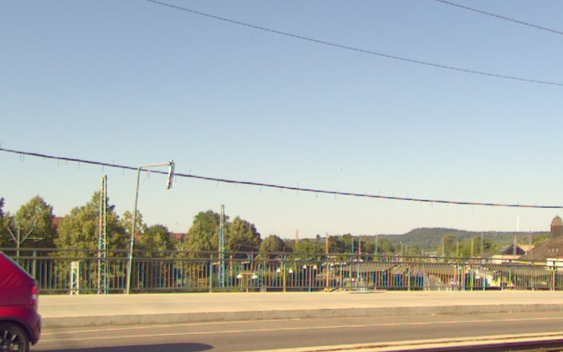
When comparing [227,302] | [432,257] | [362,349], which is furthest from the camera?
[432,257]

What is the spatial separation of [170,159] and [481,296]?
10.0m

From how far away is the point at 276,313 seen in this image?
670 inches

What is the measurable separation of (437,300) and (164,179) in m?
8.37

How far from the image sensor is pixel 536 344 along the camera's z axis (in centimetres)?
1027

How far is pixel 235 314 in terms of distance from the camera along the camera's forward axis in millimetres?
16635

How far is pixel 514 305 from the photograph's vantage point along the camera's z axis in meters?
21.1

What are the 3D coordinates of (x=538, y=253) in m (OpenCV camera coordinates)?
(10.58, 3.09, 28.67)

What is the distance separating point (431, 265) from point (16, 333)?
1913cm

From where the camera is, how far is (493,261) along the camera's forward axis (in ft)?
90.4

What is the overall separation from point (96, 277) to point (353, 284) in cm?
1510

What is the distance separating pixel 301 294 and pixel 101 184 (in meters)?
60.3

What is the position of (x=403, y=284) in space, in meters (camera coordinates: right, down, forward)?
(4.35, 3.72, 24.76)

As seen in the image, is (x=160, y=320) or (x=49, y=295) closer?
(x=49, y=295)

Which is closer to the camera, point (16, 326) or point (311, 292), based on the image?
point (16, 326)

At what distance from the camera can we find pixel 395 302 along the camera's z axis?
1919 centimetres

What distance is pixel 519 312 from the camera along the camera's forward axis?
18349mm

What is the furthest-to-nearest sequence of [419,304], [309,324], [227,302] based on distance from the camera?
[419,304], [227,302], [309,324]

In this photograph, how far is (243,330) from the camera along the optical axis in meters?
13.1

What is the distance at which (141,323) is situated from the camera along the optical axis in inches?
570

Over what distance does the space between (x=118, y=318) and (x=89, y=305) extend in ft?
19.3

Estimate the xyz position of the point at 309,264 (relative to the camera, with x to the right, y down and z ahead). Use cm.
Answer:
(94, 284, 2324)

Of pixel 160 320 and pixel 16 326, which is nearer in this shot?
pixel 16 326
